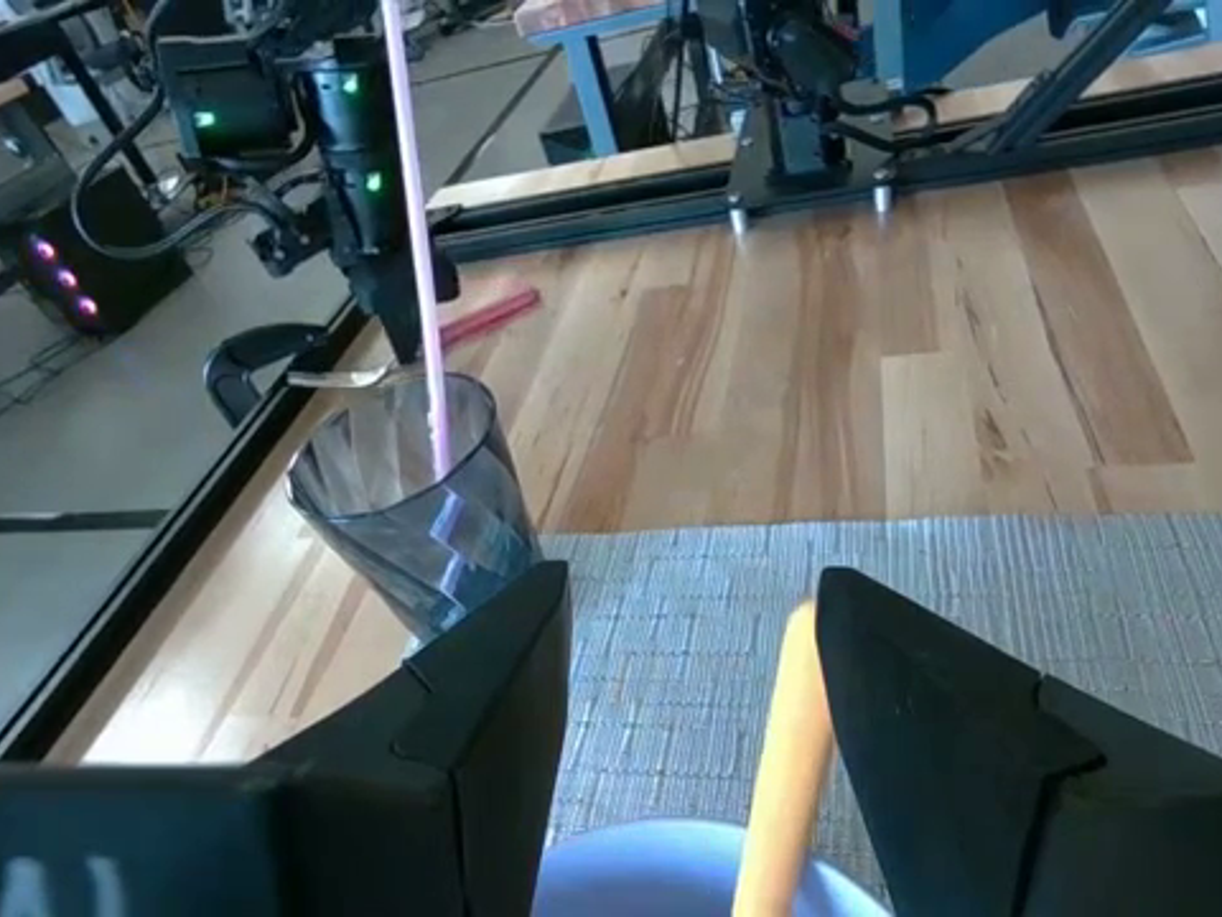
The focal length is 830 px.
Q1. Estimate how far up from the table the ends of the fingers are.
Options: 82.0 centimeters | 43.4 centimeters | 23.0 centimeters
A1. 23.0 centimeters

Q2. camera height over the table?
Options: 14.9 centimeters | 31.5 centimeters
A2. 31.5 centimeters

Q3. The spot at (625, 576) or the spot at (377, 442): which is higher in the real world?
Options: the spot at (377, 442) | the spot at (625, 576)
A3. the spot at (377, 442)

